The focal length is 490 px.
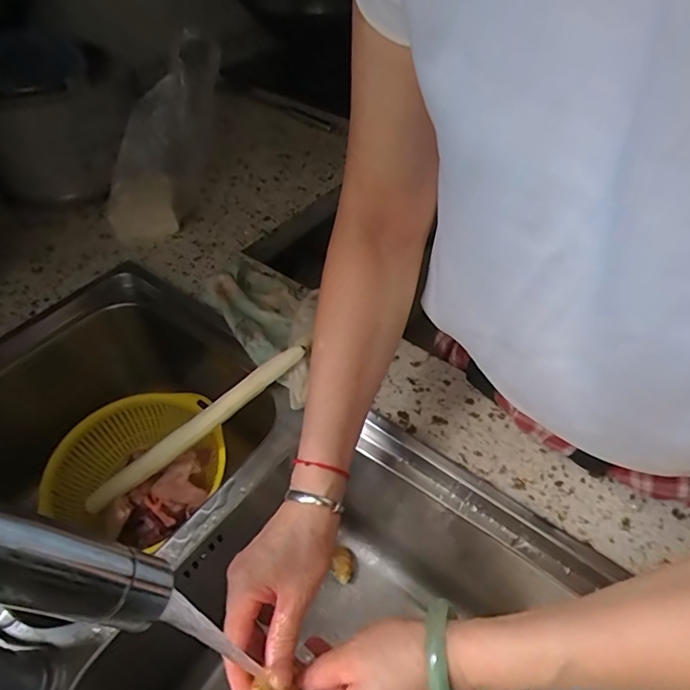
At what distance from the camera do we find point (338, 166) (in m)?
0.827

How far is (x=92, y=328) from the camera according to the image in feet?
2.041

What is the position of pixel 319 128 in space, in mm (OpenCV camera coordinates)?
(-49, -414, 936)

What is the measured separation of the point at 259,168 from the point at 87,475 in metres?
0.548

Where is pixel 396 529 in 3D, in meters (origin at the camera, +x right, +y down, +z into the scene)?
(0.064, 0.232, 0.617)

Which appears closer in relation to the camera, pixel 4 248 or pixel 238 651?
pixel 238 651

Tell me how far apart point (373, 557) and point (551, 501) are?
0.791 feet

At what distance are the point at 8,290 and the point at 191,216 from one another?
0.257 m

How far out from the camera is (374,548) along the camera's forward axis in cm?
59.6

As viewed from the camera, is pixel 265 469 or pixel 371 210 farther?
pixel 265 469

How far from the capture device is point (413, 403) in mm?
518

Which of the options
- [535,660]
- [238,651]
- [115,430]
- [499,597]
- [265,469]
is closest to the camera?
[535,660]

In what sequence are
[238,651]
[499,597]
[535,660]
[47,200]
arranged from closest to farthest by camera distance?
1. [535,660]
2. [238,651]
3. [499,597]
4. [47,200]

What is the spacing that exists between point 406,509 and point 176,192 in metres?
0.521

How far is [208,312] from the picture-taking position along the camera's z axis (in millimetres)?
733

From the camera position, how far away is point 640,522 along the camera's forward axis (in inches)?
17.13

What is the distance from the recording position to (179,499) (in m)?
0.612

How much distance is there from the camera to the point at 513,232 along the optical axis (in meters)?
0.246

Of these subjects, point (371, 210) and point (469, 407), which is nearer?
point (371, 210)

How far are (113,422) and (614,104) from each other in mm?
651

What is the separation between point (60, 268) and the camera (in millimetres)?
658

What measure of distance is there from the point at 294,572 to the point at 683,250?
0.964 feet

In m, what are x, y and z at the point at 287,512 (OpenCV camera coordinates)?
(-0.042, 0.125, 0.364)
